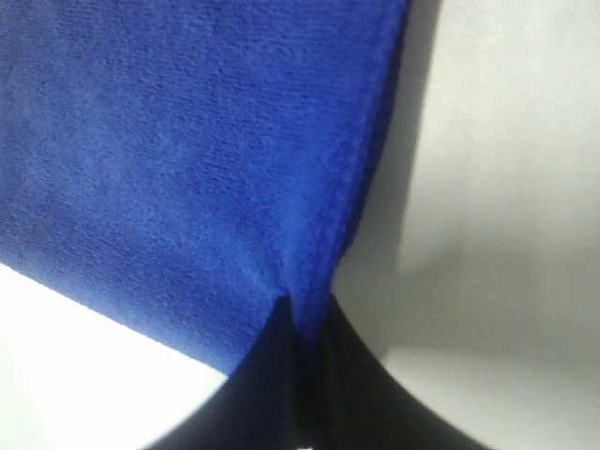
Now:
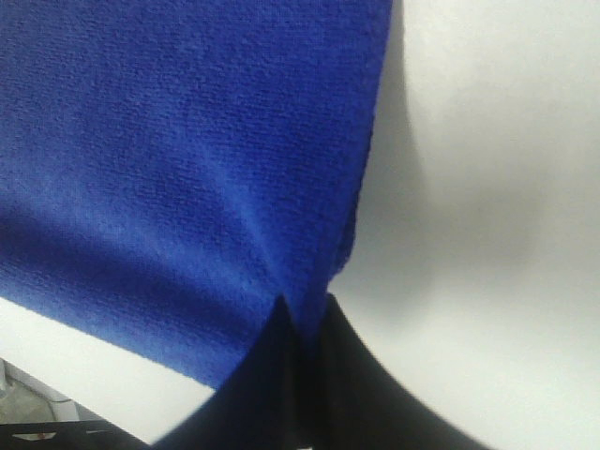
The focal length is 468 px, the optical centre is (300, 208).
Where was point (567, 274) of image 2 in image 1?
out of view
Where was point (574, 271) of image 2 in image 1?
out of view
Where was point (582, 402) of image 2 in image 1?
out of view
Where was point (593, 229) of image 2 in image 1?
out of view
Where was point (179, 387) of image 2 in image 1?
out of view
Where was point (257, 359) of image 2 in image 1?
on the gripper
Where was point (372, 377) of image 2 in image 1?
on the gripper
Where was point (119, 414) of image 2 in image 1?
out of view
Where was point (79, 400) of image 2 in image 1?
out of view
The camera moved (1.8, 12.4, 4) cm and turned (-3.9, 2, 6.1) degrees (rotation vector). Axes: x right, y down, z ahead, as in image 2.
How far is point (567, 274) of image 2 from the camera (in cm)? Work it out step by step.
Same point in image 1: out of view, so can't triangulate
Estimated depth ≈ 11.8 cm
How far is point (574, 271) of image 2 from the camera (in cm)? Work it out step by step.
Same point in image 1: out of view, so can't triangulate
Estimated depth ≈ 11.7 cm
